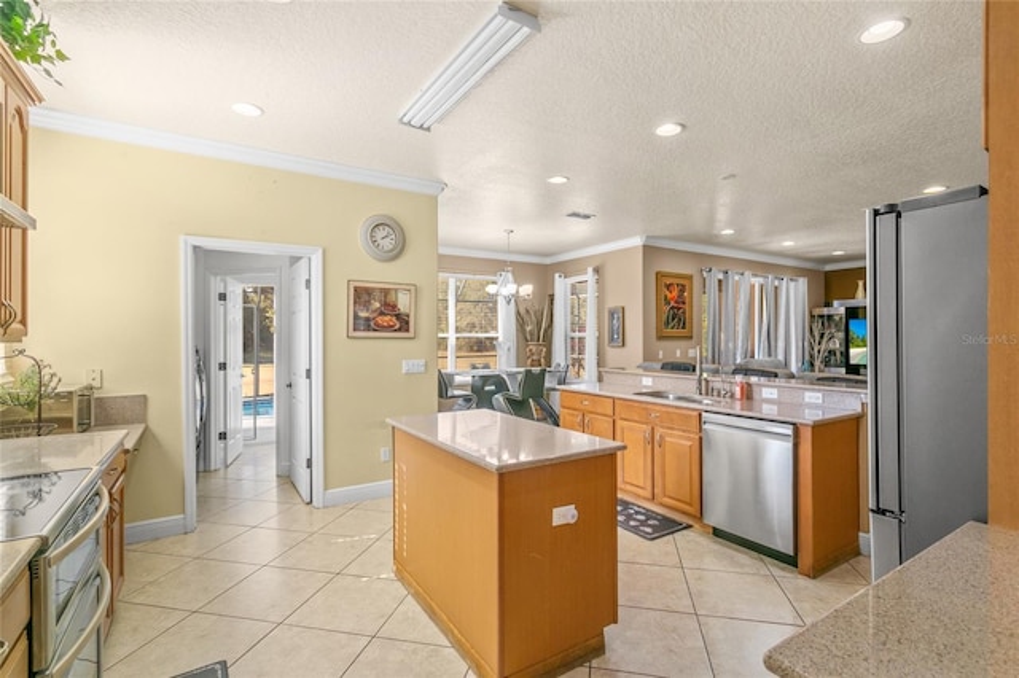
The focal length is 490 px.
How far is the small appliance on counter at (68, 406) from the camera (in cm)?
270.9
